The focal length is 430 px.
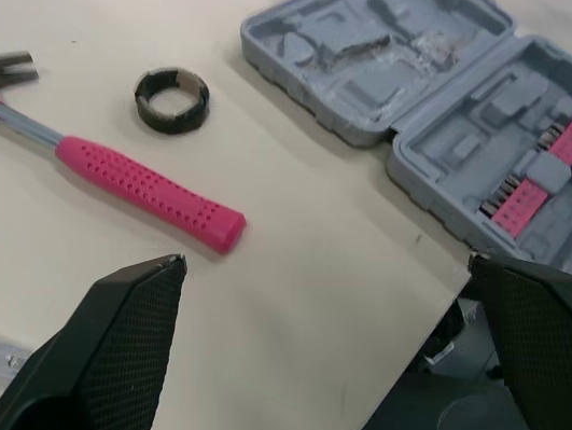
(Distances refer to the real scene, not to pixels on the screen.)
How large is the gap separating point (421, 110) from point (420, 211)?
72 millimetres

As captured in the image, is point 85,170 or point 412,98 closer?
point 85,170

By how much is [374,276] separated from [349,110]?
102 millimetres

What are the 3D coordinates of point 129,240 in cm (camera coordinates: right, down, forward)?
(-7.4, 1.2, 20.1)

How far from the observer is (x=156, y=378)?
81 mm

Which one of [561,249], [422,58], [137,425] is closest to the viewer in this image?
[137,425]

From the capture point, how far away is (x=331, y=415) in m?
0.176

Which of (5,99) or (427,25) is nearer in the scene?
(5,99)

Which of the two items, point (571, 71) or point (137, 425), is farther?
point (571, 71)

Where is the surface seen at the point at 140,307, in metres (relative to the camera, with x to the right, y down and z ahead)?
(-0.026, 0.016, 0.075)

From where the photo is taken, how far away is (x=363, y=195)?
0.785ft

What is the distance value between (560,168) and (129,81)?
265 millimetres

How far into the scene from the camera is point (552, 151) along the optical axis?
10.34 inches

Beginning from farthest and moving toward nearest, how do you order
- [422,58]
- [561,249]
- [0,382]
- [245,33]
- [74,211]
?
1. [422,58]
2. [245,33]
3. [561,249]
4. [74,211]
5. [0,382]

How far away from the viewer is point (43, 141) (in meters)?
0.218

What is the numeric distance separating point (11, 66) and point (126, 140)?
3.11 inches

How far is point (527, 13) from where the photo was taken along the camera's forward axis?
0.384 meters

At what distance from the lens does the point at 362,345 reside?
0.637 ft

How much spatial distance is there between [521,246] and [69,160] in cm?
24.0

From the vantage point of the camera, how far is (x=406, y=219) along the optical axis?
236 mm

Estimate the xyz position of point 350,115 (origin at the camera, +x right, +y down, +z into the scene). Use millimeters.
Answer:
(38, -58, 248)

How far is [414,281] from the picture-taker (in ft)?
0.706

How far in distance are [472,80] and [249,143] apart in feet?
0.527
